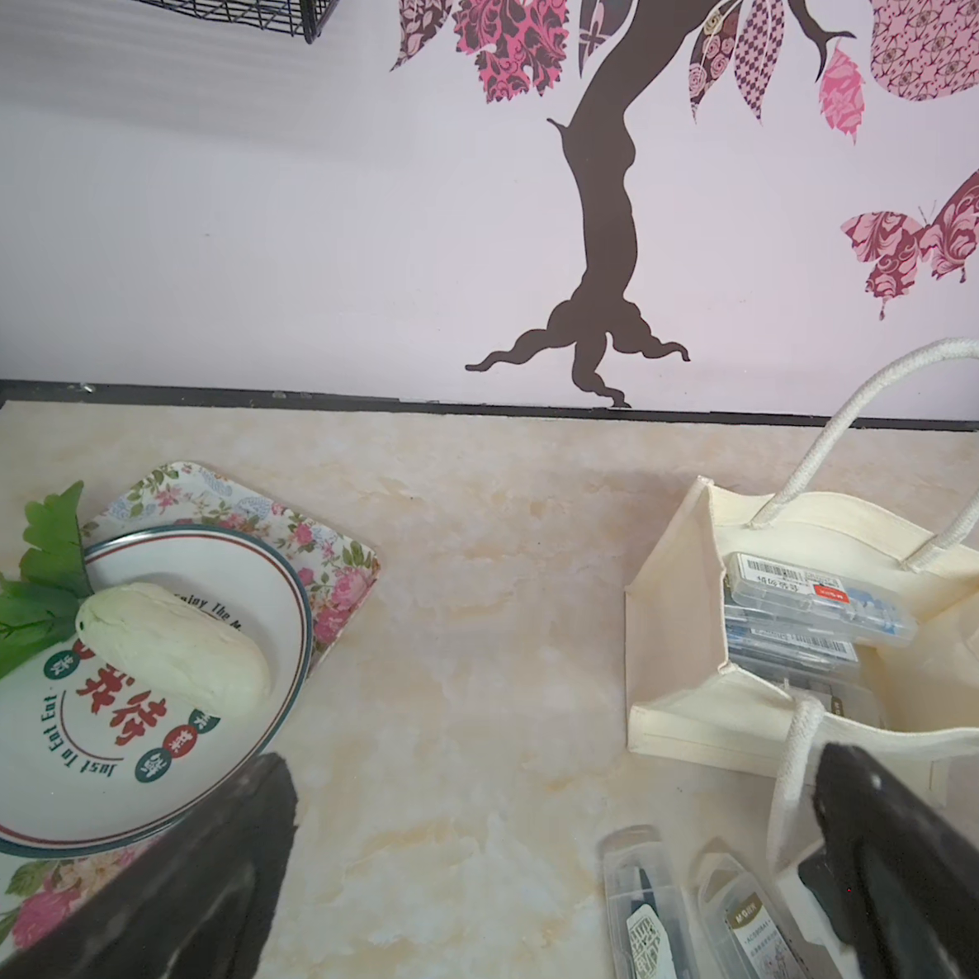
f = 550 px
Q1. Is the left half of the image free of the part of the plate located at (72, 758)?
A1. no

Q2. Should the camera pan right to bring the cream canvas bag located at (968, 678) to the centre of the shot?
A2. yes

